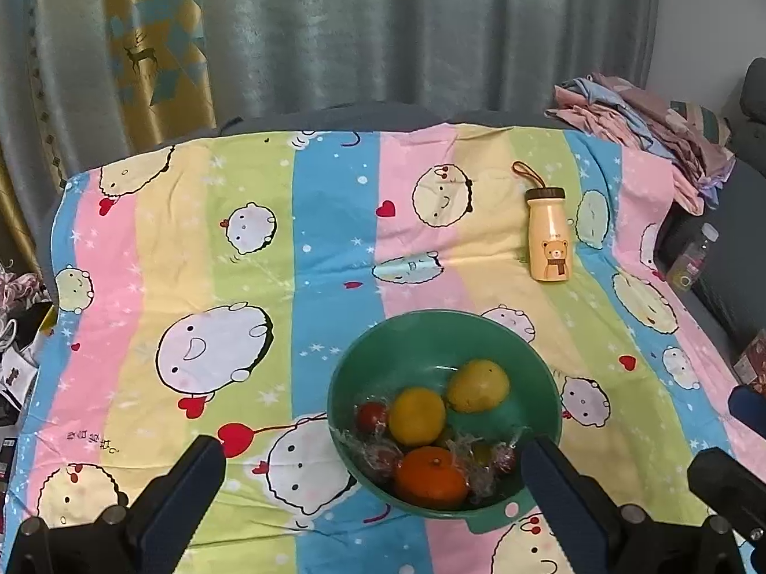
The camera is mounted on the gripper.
Printing this photo line by line beginning at the top, would the yellow citrus start printing earlier than the yellow bear bottle at (548, 234)?
=> No.
Which way should the gripper drift, right or left, to steer clear of the yellow bear bottle at (548, 234)?
=> Left.
If every pixel's x is replaced by image width minus x, does the yellow bear bottle at (548, 234) then sit to the right or left of the yellow citrus?
=> Left.
Tearing strips off a print of this image starting at its bottom, which of the small red fruit at (373, 415) or the yellow bear bottle at (548, 234) is torn away first?
=> The small red fruit.
